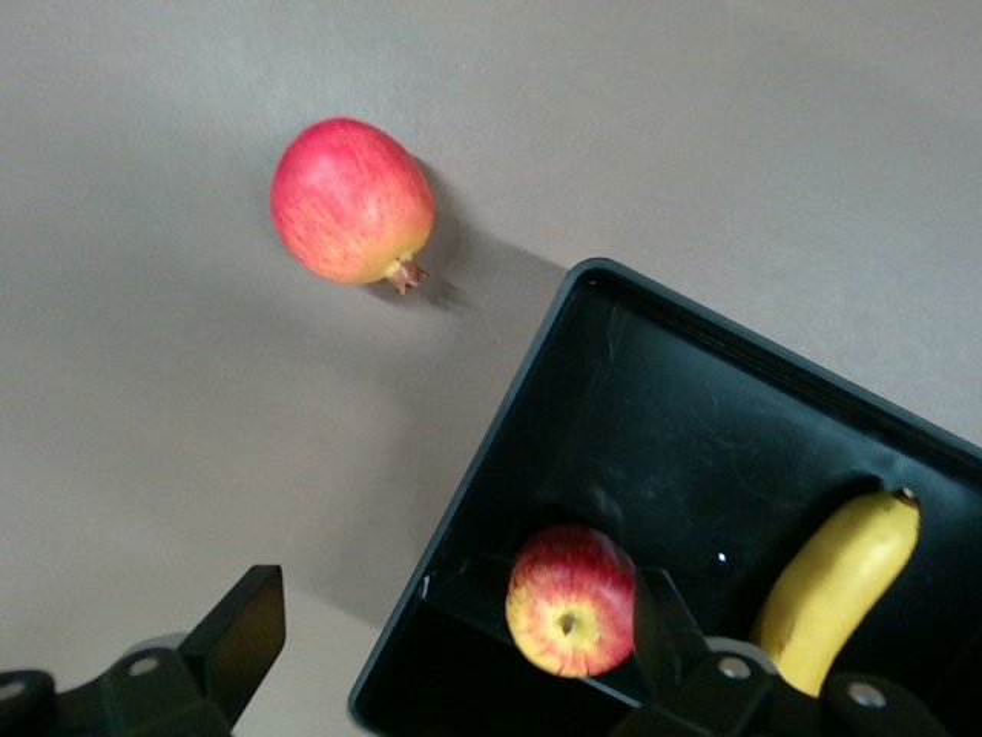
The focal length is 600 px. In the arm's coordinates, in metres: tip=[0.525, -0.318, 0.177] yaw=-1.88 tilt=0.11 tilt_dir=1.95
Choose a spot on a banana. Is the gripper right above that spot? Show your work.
Banana: at (838, 581)
Going straight down, the gripper lands at: (505, 431)
Error right in the image ≈ 0.174 m
Error up in the image ≈ -0.067 m
Image right, in the arm's axes = (cos(yaw), sin(yaw)) = (cos(-1.88), sin(-1.88)) = (-0.304, -0.953)
Image up, in the arm's axes = (-sin(yaw), cos(yaw)) = (0.953, -0.304)
Move = error right × image right + error up × image up = 0.174 × (-0.304, -0.953) + (-0.067) × (0.953, -0.304) = (-0.117, -0.145) m
Target = tip + move = (0.525, -0.318) + (-0.117, -0.145) = (0.408, -0.463) m
Length of the move = √((-0.117)² + (-0.145)²) = 0.186 m
Lined up (within 0.02 m)? 0.186 ≥ 0.02, so no
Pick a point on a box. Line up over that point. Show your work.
Box: at (737, 447)
Going straight down, the gripper lands at: (505, 431)
Error right in the image ≈ 0.132 m
Error up in the image ≈ -0.008 m
Image right, in the arm's axes = (cos(yaw), sin(yaw)) = (cos(-1.88), sin(-1.88)) = (-0.304, -0.953)
Image up, in the arm's axes = (-sin(yaw), cos(yaw)) = (0.953, -0.304)
Move = error right × image right + error up × image up = 0.132 × (-0.304, -0.953) + (-0.008) × (0.953, -0.304) = (-0.048, -0.123) m
Target = tip + move = (0.525, -0.318) + (-0.048, -0.123) = (0.477, -0.441) m
Length of the move = √((-0.048)² + (-0.123)²) = 0.132 m
Lined up to begin with (within 0.02 m)? 0.132 ≥ 0.02, so no
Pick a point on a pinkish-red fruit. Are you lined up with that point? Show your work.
Pinkish-red fruit: at (352, 200)
Going straight down, the gripper lands at: (505, 431)
Error right in the image ≈ -0.060 m
Error up in the image ≈ 0.123 m
Image right, in the arm's axes = (cos(yaw), sin(yaw)) = (cos(-1.88), sin(-1.88)) = (-0.304, -0.953)
Image up, in the arm's axes = (-sin(yaw), cos(yaw)) = (0.953, -0.304)
Move = error right × image right + error up × image up = -0.060 × (-0.304, -0.953) + 0.123 × (0.953, -0.304) = (0.135, 0.020) m
Target = tip + move = (0.525, -0.318) + (0.135, 0.020) = (0.660, -0.298) m
Length of the move = √(0.135² + 0.020²) = 0.136 m
Lined up (within 0.02 m)? 0.136 ≥ 0.02, so no
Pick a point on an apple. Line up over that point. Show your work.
Apple: at (573, 599)
Going straight down, the gripper lands at: (505, 431)
Error right in the image ≈ 0.037 m
Error up in the image ≈ -0.068 m
Image right, in the arm's axes = (cos(yaw), sin(yaw)) = (cos(-1.88), sin(-1.88)) = (-0.304, -0.953)
Image up, in the arm's axes = (-sin(yaw), cos(yaw)) = (0.953, -0.304)
Move = error right × image right + error up × image up = 0.037 × (-0.304, -0.953) + (-0.068) × (0.953, -0.304) = (-0.076, -0.015) m
Target = tip + move = (0.525, -0.318) + (-0.076, -0.015) = (0.449, -0.333) m
Length of the move = √((-0.076)² + (-0.015)²) = 0.077 m
Lined up to begin with (within 0.02 m)? 0.077 ≥ 0.02, so no
